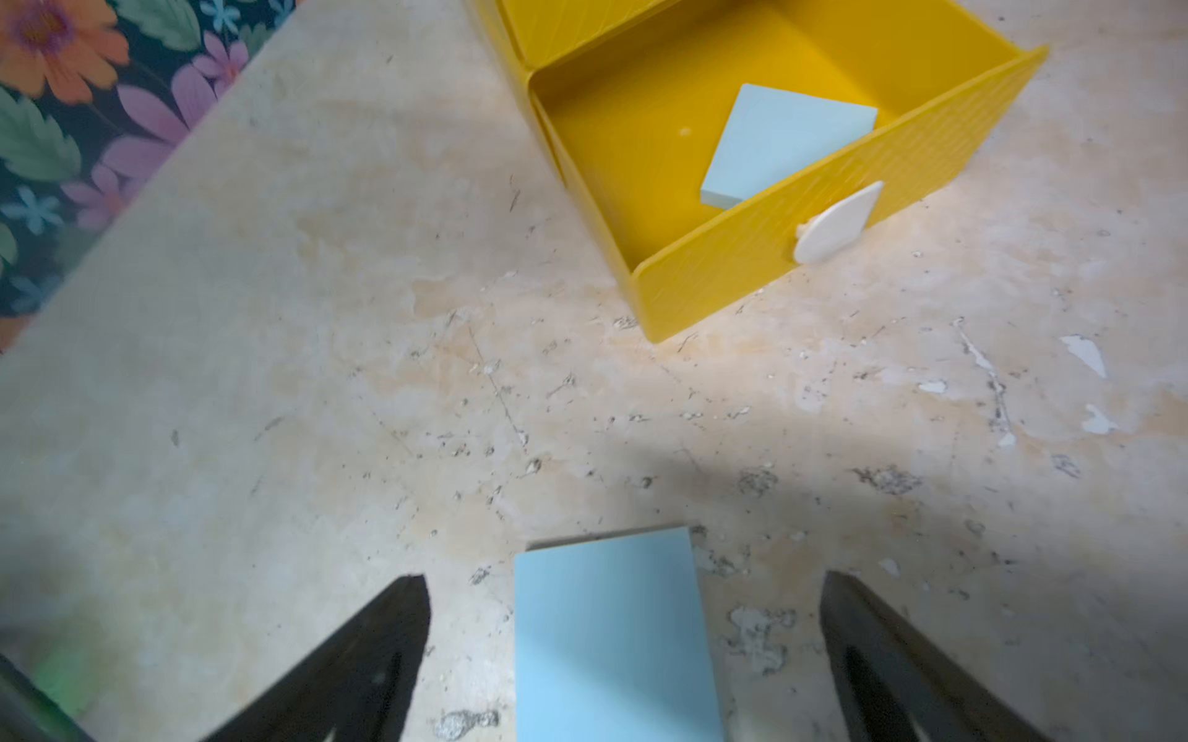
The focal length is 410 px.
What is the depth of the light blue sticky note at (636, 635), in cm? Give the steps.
Actual span: about 7.5 cm
Opposite edges: (515, 638), (706, 634)
Span in pixels = sqrt((706 - 515)^2 + (638 - 634)^2) = 191 px
Distance from the camera = focal length * actual span / span in pixels = 410 * 7.5 / 191 = 16.1 cm
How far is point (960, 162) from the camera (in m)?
0.205
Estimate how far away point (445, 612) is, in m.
0.184
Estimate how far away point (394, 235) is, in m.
0.276
